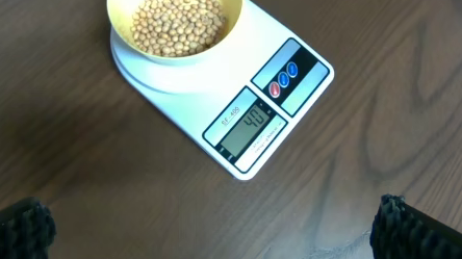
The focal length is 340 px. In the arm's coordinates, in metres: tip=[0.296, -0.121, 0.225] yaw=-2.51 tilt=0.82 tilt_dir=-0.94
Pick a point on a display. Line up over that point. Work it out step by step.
Display: at (246, 130)
Where the gripper would land: (212, 226)
Gap right in the image ~ 0.031 m
Gap up in the image ~ 0.086 m
Image right, in the arm's axes = (cos(yaw), sin(yaw)) = (cos(-2.51), sin(-2.51)) = (-0.807, -0.590)
Image up, in the arm's axes = (-sin(yaw), cos(yaw)) = (0.590, -0.807)
Move = gap right * image right + gap up * image up = 0.031 * (-0.807, -0.590) + 0.086 * (0.590, -0.807) = (0.026, -0.088) m
New position = tip + move = (0.296, -0.121) + (0.026, -0.088) = (0.322, -0.209) m
Distance to move = sqrt(0.026**2 + (-0.088)**2) = 0.092 m
Lined up already (within 0.02 m)? 0.092 >= 0.02, so no
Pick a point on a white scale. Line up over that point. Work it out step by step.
White scale: at (236, 99)
Where the gripper would land: (212, 226)
Gap right in the image ~ 0.022 m
Gap up in the image ~ 0.116 m
Image right, in the arm's axes = (cos(yaw), sin(yaw)) = (cos(-2.51), sin(-2.51)) = (-0.807, -0.590)
Image up, in the arm's axes = (-sin(yaw), cos(yaw)) = (0.590, -0.807)
Move = gap right * image right + gap up * image up = 0.022 * (-0.807, -0.590) + 0.116 * (0.590, -0.807) = (0.051, -0.107) m
New position = tip + move = (0.296, -0.121) + (0.051, -0.107) = (0.347, -0.228) m
Distance to move = sqrt(0.051**2 + (-0.107)**2) = 0.119 m
Lined up already (within 0.02 m)? 0.119 >= 0.02, so no
